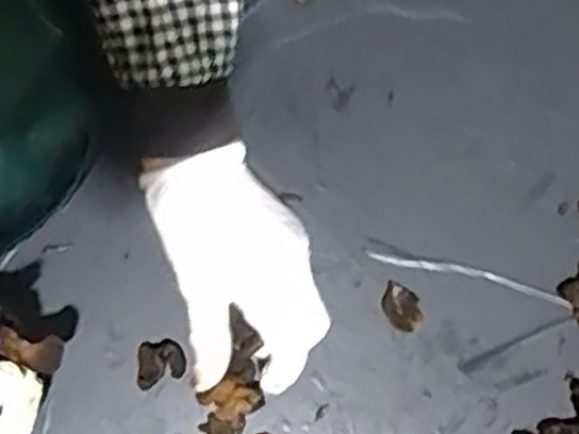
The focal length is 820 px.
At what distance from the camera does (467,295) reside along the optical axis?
517 millimetres

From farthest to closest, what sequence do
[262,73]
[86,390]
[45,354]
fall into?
[262,73] → [86,390] → [45,354]

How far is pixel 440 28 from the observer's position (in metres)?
0.547

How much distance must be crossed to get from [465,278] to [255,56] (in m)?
0.200

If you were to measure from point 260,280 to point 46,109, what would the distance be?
0.147 m

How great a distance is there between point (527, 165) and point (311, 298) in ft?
0.605

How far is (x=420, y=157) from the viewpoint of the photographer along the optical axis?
1.744ft

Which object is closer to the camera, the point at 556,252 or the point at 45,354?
the point at 45,354

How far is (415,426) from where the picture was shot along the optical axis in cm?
50.1

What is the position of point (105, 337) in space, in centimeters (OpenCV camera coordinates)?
(-11.3, 7.4, 50.3)

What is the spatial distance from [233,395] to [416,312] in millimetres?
123

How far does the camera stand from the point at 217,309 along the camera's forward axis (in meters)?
0.446

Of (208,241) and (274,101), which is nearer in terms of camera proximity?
(208,241)

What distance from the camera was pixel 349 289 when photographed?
51.5 centimetres

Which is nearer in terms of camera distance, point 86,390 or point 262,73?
point 86,390

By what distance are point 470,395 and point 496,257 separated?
8.8 cm

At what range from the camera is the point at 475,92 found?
1.766ft

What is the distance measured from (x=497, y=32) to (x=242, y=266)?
0.248 m

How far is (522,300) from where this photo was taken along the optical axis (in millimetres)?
518

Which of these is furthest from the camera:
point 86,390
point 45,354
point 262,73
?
point 262,73

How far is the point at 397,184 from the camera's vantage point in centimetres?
52.8

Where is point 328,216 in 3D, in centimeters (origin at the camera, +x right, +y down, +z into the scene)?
(2.5, 0.0, 52.4)

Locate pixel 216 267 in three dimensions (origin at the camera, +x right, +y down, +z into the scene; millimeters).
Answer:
(-39, 27, 440)
